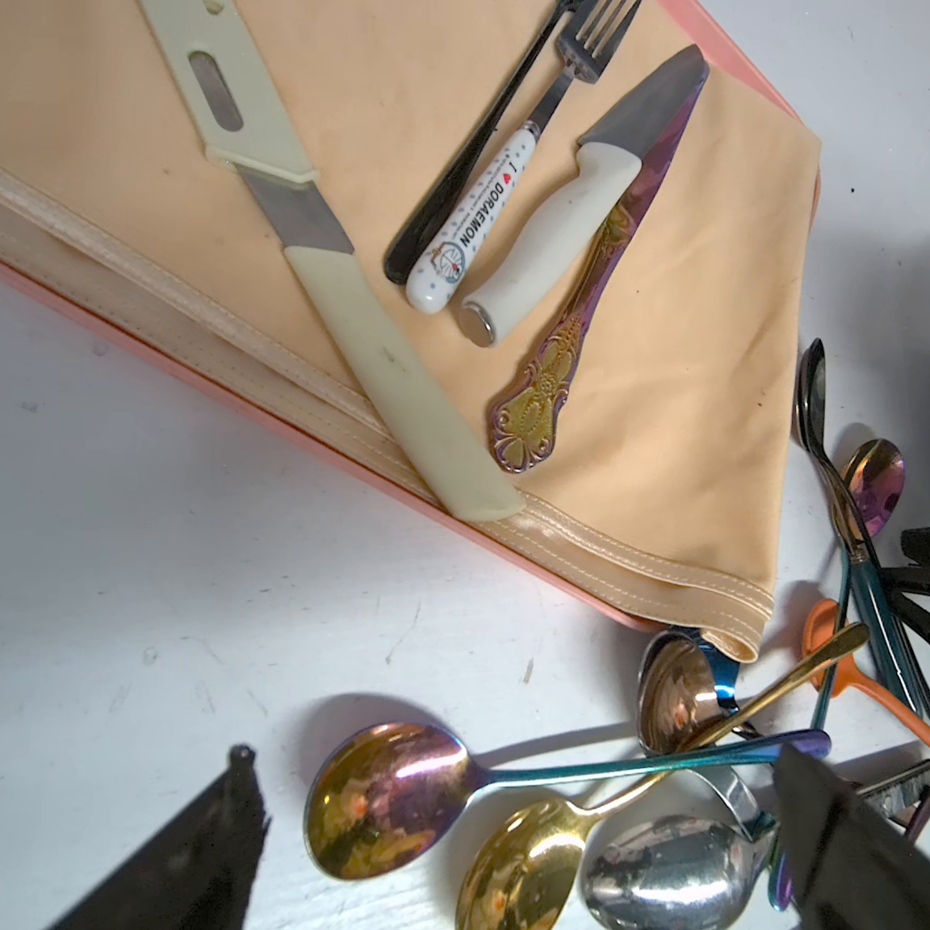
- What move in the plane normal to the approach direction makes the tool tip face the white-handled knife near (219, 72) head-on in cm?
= left: 9.2, up: 11.6
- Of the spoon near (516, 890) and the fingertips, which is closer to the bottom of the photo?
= the spoon near (516, 890)
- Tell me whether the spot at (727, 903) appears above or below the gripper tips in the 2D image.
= below
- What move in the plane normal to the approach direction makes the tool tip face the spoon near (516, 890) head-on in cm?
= left: 0.2, down: 9.8
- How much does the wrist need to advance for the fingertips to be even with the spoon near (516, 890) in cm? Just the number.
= 3.5
